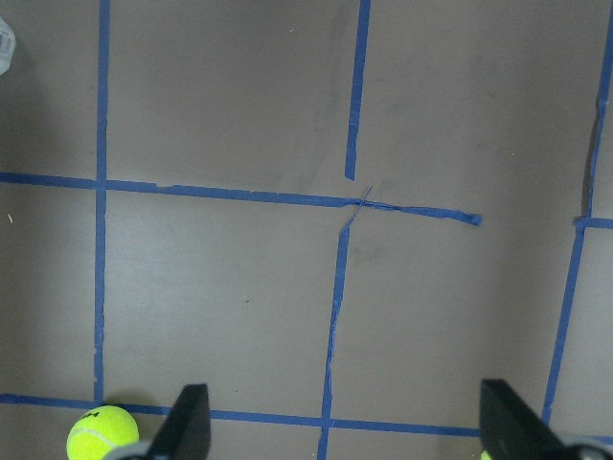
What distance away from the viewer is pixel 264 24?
0.415 m

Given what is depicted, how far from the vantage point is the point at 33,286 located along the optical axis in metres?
0.454

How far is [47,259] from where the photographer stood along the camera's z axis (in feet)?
1.475

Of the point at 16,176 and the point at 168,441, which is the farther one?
the point at 16,176

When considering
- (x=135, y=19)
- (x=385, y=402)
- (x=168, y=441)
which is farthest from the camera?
(x=385, y=402)

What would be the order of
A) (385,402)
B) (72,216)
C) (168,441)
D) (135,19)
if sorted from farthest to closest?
(385,402) > (72,216) > (135,19) > (168,441)

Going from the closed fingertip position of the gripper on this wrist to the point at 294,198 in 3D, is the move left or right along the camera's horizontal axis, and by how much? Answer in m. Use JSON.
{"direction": "left", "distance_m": 0.025}

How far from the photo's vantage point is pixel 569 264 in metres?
0.452

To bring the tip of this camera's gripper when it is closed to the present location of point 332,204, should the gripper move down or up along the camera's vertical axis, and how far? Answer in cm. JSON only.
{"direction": "up", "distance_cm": 8.5}

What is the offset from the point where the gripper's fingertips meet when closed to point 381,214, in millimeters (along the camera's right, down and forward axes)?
(62, -75, 283)

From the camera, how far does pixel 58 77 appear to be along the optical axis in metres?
0.422

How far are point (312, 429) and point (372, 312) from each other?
14.5 cm

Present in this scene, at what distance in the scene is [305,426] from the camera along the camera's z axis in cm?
47.9

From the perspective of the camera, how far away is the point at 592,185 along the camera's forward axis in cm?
43.9

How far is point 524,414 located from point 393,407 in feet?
1.258

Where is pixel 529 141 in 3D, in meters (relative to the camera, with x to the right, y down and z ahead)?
(0.216, -0.088, 0.433)

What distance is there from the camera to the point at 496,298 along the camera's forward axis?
0.457 m

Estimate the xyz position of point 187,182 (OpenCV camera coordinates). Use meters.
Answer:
(-0.119, -0.048, 0.438)

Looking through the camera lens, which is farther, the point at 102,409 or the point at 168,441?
the point at 102,409

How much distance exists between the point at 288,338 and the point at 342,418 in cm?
10.7

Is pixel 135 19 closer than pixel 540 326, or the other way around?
pixel 135 19

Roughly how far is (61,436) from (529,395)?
506 mm

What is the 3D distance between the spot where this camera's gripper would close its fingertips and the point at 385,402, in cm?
34.5

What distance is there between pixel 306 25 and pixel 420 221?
0.218 m

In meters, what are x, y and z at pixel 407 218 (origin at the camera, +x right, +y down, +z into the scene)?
(0.100, -0.014, 0.445)

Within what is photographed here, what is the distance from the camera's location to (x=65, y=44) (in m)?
0.417

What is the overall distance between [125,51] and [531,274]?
0.454 m
